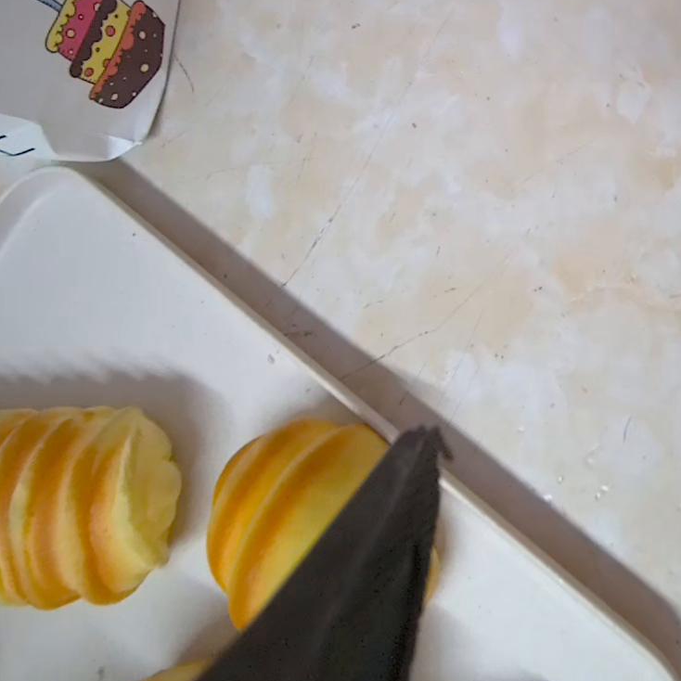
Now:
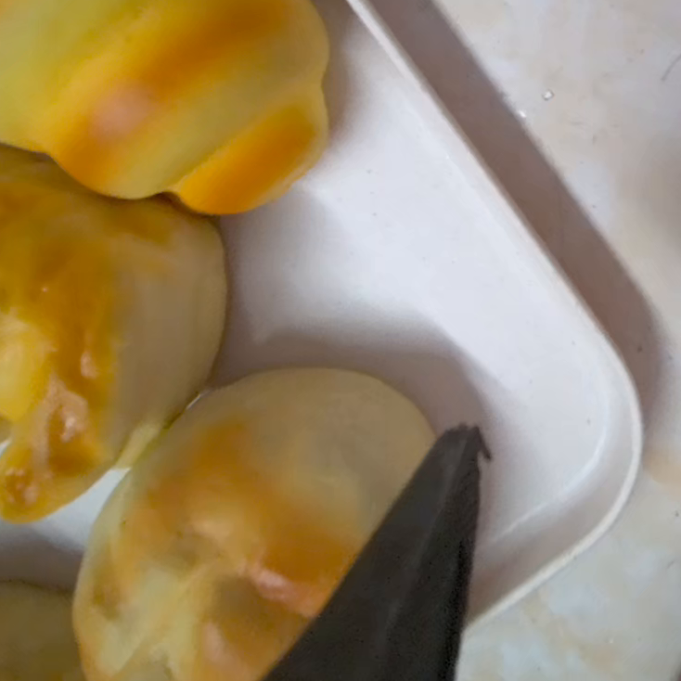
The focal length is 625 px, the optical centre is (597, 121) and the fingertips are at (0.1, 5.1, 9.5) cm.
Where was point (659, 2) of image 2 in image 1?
[605, 393]
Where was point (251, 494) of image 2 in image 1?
out of view
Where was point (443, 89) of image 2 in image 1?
[499, 501]
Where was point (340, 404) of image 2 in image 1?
out of view
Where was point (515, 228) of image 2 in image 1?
[565, 586]
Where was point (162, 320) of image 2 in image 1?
out of view
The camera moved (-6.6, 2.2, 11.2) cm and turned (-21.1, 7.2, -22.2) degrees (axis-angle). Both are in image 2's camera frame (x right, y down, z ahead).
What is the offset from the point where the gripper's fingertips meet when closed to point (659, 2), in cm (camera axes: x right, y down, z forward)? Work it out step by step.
Same point in image 1: (605, 393)
Lens distortion: small
Corrected for the turn = (605, 393) rotated by (21.1, -7.2, 22.2) degrees = (475, 124)
Shift in x = 475 - 659 = -184 px
Pixels from centre = 475 - 597 = -122 px
Depth = (focal length × move right - pixels from centre × move ahead) / shift = (625 × (-6.6) - (-122) × 11.2) / (-184) = (-4125 - (-1366.4)) / (-184) = -2758.6 / (-184) = 15.0 cm
Right of the camera ≈ 1.5 cm
Down from the camera ≈ -2.6 cm
Offset = (right, down, depth) - fingertips = (1.5, -2.6, 15.0) - (0.1, 5.1, 9.5) = (1.4, -7.7, 5.5) cm
Is that point where the fingertips would close? no
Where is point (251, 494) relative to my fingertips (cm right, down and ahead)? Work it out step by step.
Same point in image 1: out of view, so can't triangulate
Estimated depth ≈ 13.1 cm
Right of the camera ≈ -7.3 cm
Down from the camera ≈ 7.3 cm
Offset = (right, down, depth) - fingertips = (-7.3, 7.3, 13.1) - (0.1, 5.1, 9.5) = (-7.4, 2.2, 3.6) cm
Is that point where the fingertips would close? no
